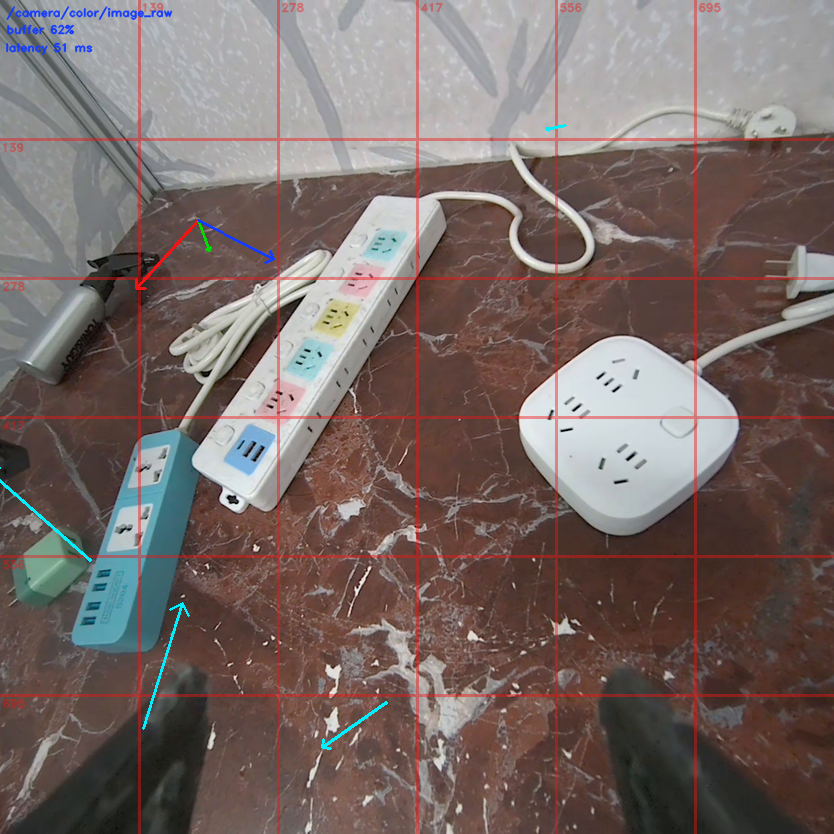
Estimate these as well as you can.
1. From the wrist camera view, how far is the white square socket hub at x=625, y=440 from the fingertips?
22.2 centimeters from the fingertips.
